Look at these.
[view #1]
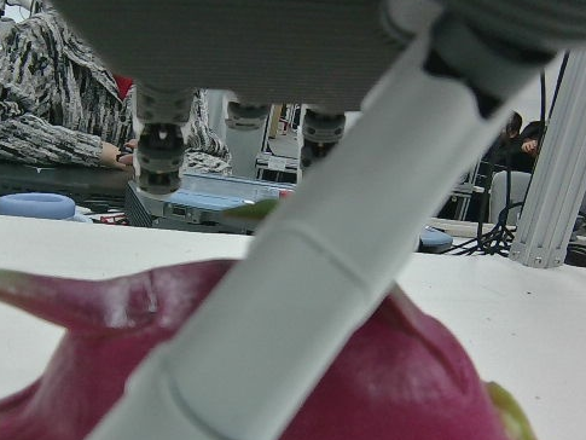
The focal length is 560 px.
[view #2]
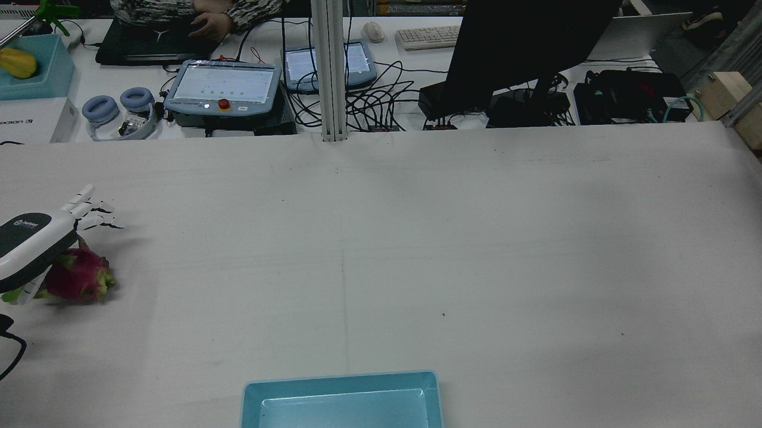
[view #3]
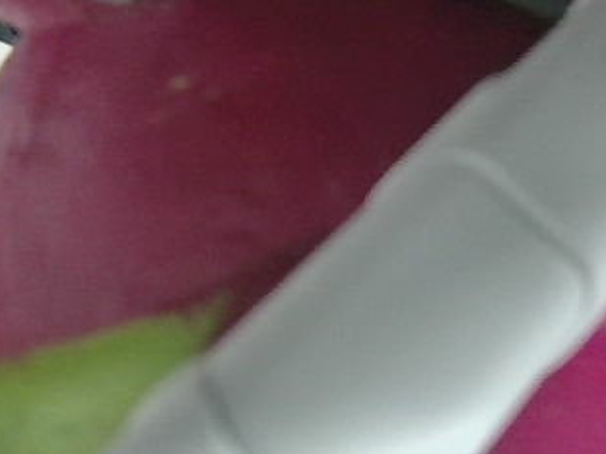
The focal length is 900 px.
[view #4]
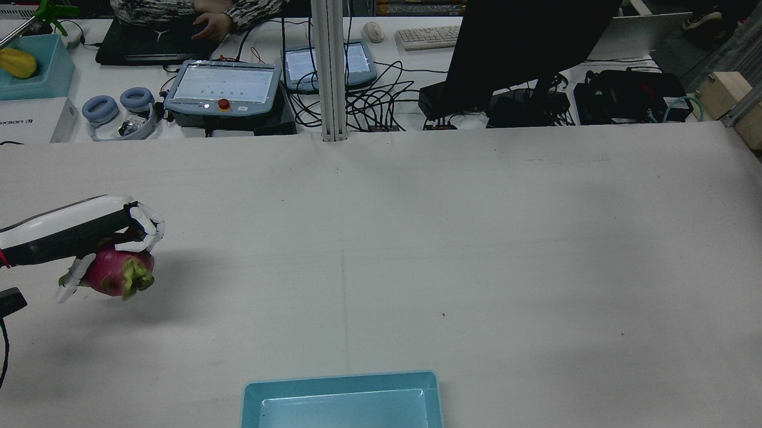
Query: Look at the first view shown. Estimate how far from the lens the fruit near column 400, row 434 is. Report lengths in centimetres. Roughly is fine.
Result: ~9 centimetres
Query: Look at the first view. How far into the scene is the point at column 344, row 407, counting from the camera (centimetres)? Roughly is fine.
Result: ~9 centimetres
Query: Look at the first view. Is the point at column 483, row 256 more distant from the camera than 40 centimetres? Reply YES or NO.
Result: YES
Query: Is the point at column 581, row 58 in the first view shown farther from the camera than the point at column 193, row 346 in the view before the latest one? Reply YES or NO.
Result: YES
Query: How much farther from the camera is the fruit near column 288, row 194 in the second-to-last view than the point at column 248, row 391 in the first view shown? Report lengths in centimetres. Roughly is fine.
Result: 2 centimetres
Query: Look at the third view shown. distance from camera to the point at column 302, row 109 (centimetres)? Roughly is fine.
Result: ~9 centimetres
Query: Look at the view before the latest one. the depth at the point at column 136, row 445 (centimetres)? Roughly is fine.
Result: ~7 centimetres
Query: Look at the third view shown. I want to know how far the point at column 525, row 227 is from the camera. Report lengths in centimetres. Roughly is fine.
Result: ~6 centimetres
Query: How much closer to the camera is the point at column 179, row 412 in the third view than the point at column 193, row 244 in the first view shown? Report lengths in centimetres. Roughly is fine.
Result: 45 centimetres
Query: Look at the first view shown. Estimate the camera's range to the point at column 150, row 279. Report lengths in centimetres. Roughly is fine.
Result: ~10 centimetres
